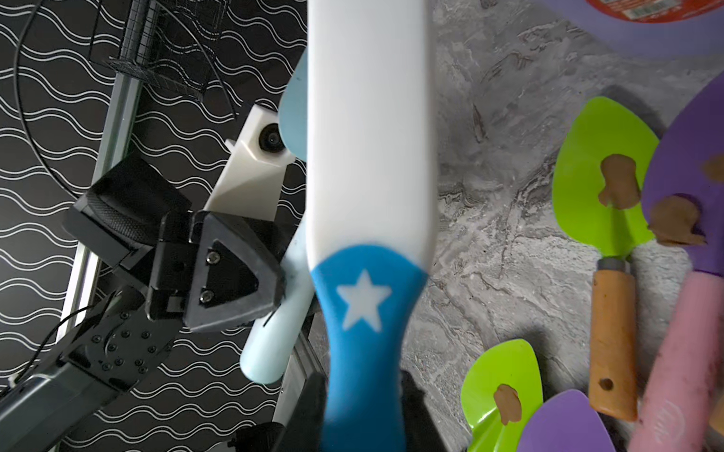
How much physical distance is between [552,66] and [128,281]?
402mm

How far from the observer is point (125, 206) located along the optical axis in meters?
0.227

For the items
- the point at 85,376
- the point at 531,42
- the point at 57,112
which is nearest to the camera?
the point at 85,376

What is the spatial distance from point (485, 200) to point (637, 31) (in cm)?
17.2

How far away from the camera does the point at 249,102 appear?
0.569 meters

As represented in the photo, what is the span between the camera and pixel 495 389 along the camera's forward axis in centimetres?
27.9

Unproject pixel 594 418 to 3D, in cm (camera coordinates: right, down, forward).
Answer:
(14.7, 11.3, 20.7)

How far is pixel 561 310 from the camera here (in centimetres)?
24.8

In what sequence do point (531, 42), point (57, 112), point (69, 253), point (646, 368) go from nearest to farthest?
point (646, 368) → point (531, 42) → point (57, 112) → point (69, 253)

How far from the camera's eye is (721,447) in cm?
17.0

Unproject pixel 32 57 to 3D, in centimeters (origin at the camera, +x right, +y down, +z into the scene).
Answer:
(-45.8, -22.0, 43.0)

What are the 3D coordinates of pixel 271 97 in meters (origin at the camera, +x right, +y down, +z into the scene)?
(-0.168, -0.225, 0.584)

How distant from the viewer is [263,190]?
0.742ft

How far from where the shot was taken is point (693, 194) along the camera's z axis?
0.187 metres

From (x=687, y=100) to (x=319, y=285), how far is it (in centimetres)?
27.1

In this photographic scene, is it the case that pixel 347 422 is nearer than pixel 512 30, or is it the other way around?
pixel 347 422

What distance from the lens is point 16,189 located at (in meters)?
0.454

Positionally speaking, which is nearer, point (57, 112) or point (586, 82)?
point (586, 82)

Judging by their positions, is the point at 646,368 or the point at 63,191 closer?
the point at 646,368

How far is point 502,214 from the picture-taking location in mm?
307

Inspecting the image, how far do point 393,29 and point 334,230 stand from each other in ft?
0.141

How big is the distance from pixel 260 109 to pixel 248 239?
3.23 inches

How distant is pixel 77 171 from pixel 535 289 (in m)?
0.627
